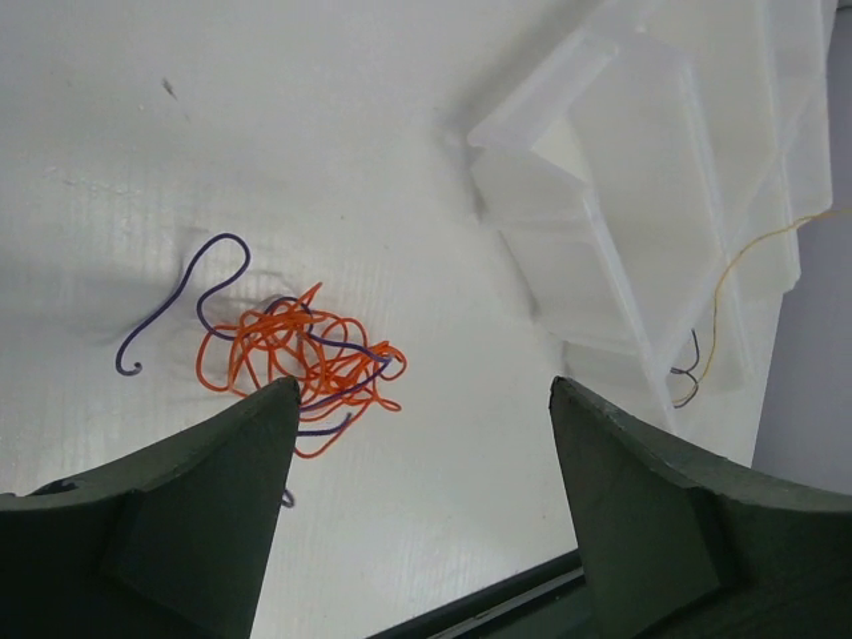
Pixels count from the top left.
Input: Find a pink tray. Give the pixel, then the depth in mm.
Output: No pink tray in view
